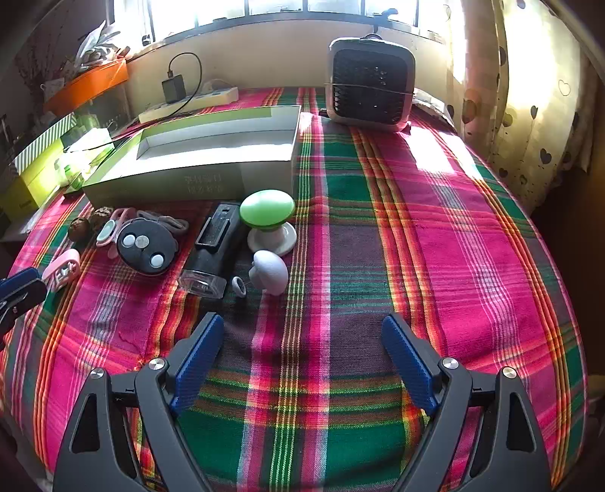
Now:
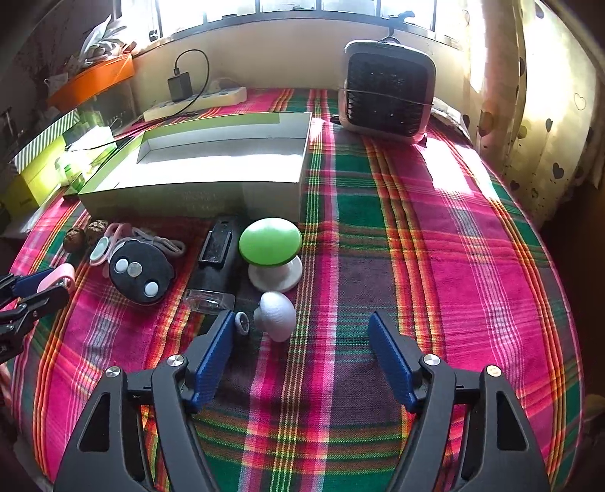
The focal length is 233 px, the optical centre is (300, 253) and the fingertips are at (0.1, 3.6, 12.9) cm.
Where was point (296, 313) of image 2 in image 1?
[292, 273]
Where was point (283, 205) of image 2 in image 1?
[277, 182]
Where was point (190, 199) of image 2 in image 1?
[192, 182]
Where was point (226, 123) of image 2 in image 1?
[221, 119]
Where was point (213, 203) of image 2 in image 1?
[213, 184]
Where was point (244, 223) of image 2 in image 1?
[242, 199]
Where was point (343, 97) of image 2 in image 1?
[330, 92]
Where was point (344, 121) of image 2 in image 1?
[331, 114]
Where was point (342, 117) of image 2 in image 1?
[329, 110]
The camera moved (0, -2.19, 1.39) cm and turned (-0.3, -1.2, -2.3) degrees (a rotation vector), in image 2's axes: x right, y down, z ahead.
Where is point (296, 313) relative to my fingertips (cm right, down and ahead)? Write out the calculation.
In image 1: (292, 273)
Lens distortion: small
Without the rotation = (292, 273) rotated by (0.3, 1.2, 2.3) degrees = (296, 272)
Disparity in y = 272 - 313 = -41 px
Pixels from centre = 272 - 253 = 19 px
Depth = (focal length × move down - pixels from centre × move ahead) / disparity = (233 × (-2.19) - 19 × 1.39) / (-41) = (-510.27 - 26.41) / (-41) = -536.68 / (-41) = 13.1 cm
Right of the camera = (x - centre x) × depth / focal length = (296 - 300) × 13.1 / 233 = -0.2 cm
Down from the camera = (y - centre y) × depth / focal length = (313 - 253) × 13.1 / 233 = 3.4 cm
From the fingertips = (right, down, depth) - fingertips = (-0.2, 3.4, 13.1) - (0.1, 3.6, 12.9) = (-0.3, -0.2, 0.2) cm
Would the fingertips close on that exact spot? yes
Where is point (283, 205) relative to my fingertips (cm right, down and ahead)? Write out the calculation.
In image 1: (277, 182)
Lens distortion: small
Without the rotation = (277, 182) rotated by (0.3, 1.2, 2.3) degrees = (285, 180)
Disparity in y = 180 - 205 = -25 px
Pixels from centre = 180 - 253 = -73 px
Depth = (focal length × move down - pixels from centre × move ahead) / disparity = (233 × (-2.19) - (-73) × 1.39) / (-25) = (-510.27 - (-101.47)) / (-25) = -408.8 / (-25) = 16.4 cm
Right of the camera ≈ -1.3 cm
Down from the camera ≈ -3.5 cm
From the fingertips = (right, down, depth) - fingertips = (-1.3, -3.5, 16.4) - (0.1, 3.6, 12.9) = (-1.4, -7.1, 3.5) cm
Would the fingertips close on that exact spot? no
